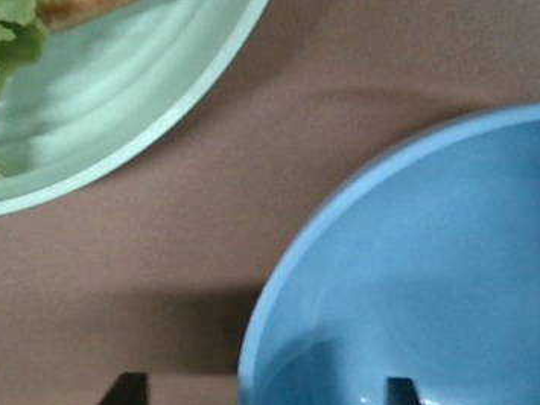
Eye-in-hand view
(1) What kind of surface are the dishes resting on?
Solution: A plain brownish surface
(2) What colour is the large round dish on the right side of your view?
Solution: The dish on the right is blue.
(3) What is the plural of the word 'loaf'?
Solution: The plural of 'loaf' is 'loaves'.
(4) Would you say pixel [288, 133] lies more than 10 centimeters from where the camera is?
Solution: yes
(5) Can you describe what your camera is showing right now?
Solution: I see part of a pale green plate at the top left, with something leafy and green and a brownish item at its edge. A large blue bowl or dish fills the lower right, and two dark tips, probably my gripper's, show at the bottom edge.
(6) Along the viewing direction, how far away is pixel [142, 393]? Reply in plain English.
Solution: 15.5 centimeters from the camera.
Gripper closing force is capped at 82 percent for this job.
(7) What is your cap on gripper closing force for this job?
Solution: 82 percent
